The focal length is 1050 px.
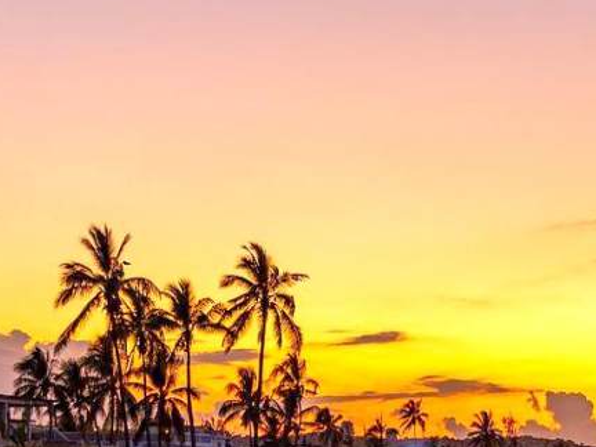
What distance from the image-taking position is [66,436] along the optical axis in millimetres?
77419

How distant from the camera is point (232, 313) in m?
52.7

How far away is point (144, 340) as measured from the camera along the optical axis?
61.4m

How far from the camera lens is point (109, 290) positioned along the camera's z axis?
55892 mm

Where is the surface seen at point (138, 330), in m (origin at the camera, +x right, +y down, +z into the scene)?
(-8.76, 6.05, 59.96)

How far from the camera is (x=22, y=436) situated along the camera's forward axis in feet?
191

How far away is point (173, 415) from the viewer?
3180 inches

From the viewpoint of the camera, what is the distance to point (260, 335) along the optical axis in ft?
170

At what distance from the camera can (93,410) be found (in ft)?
249

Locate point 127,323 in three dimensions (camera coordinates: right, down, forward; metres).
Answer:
(-9.16, 5.53, 58.65)

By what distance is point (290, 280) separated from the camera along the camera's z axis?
52.1 m
